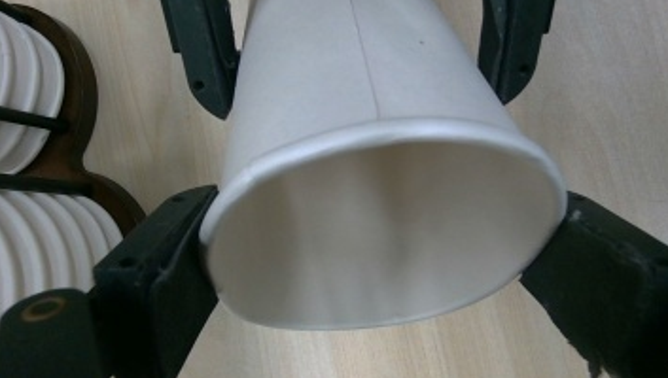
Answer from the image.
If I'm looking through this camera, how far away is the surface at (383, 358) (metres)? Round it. It's roughly 0.19 m from the lens.
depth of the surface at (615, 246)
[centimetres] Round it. Its depth is about 6 cm.
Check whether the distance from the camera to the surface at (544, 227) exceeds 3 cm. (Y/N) Y
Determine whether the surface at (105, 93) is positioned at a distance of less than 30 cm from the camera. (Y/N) Y
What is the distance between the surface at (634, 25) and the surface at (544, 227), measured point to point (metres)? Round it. Approximately 0.15 m.
